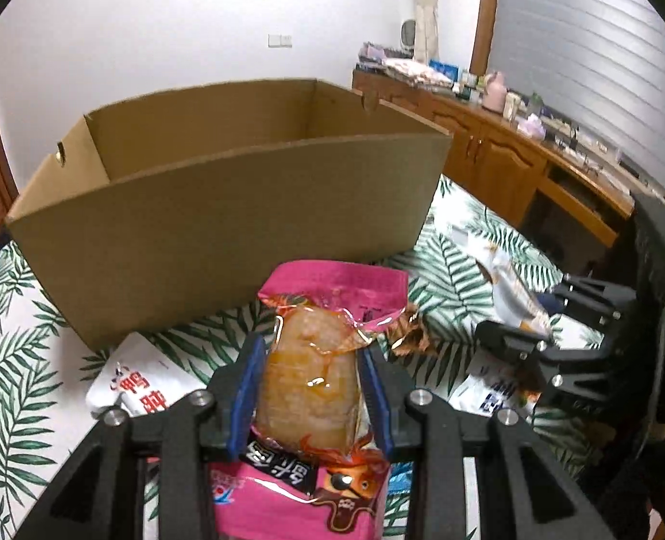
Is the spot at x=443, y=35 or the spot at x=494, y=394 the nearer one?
The spot at x=494, y=394

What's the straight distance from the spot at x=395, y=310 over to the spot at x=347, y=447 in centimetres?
Roughly 5.5 cm

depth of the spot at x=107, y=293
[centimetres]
Roughly 14.0 cm

